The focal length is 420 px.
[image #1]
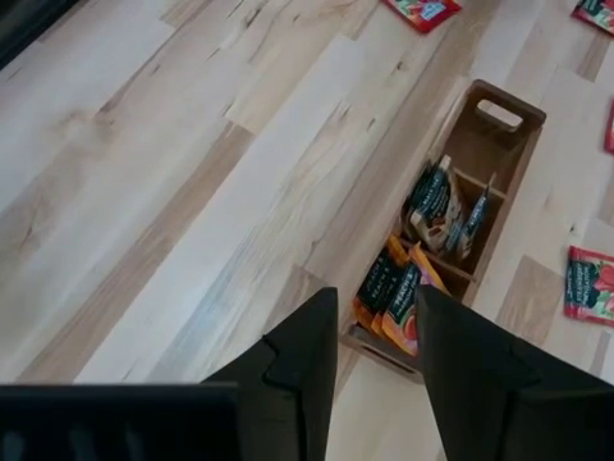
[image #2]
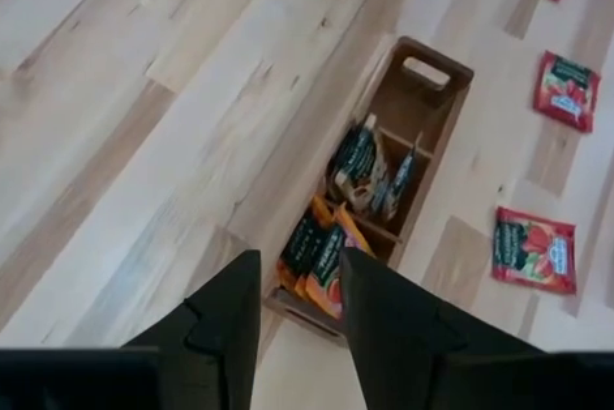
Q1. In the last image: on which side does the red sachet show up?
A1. right

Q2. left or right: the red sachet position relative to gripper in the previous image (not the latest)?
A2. right

